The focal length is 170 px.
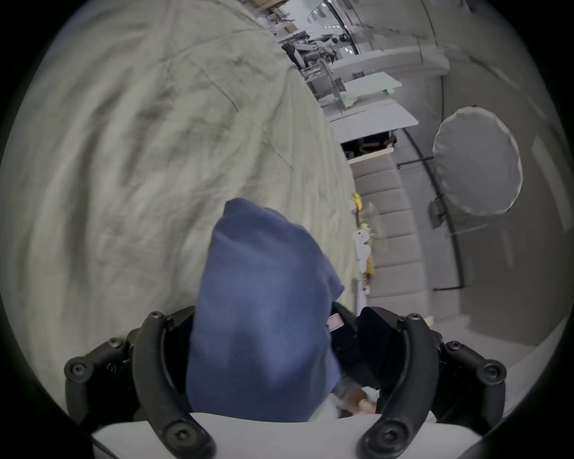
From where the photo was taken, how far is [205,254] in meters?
0.089

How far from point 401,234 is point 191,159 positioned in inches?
41.41

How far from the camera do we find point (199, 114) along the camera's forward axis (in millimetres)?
94

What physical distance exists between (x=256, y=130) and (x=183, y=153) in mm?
99

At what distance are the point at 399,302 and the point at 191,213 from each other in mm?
1010

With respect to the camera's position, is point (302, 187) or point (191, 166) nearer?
point (191, 166)

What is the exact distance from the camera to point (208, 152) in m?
0.100

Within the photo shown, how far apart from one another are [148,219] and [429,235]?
7011 mm

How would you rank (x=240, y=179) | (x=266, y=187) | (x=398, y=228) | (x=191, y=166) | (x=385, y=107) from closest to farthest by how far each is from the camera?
1. (x=191, y=166)
2. (x=240, y=179)
3. (x=266, y=187)
4. (x=398, y=228)
5. (x=385, y=107)

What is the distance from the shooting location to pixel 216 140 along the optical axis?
10.8 cm

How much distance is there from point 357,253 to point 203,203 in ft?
2.279

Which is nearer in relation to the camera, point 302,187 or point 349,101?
point 302,187

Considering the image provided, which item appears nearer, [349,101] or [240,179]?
[240,179]

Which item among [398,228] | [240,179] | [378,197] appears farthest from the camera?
[378,197]

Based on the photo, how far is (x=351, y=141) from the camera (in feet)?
7.971

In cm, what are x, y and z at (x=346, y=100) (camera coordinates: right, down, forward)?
(123.4, -268.8, 272.9)

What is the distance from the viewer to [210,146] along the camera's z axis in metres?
0.102

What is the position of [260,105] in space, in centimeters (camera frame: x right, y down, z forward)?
(-3.3, -15.7, 17.5)

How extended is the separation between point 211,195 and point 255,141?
0.288ft

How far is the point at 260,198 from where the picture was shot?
14.7cm

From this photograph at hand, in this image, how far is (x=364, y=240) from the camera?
2.247ft

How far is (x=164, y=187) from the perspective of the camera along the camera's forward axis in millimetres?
71

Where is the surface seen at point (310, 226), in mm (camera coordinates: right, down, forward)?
(34, -6, 245)
